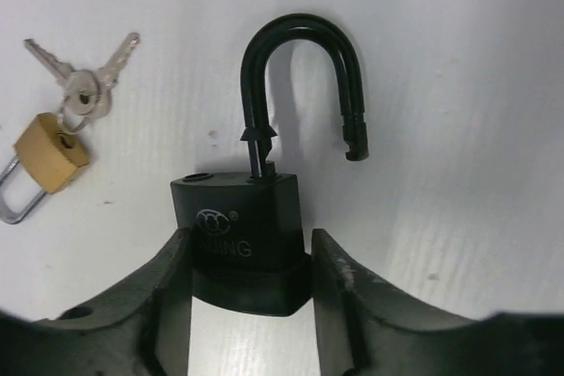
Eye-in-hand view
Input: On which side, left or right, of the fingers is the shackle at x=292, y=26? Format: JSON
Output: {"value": "right"}
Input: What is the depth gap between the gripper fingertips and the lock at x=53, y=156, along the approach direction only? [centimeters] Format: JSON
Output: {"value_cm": 3.8}
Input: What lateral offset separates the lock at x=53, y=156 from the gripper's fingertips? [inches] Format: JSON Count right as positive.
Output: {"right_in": -3.5}
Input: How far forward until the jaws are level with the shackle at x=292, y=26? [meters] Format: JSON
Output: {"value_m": 0.041}
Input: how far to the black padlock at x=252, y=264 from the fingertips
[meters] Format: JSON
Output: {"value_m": 0.018}
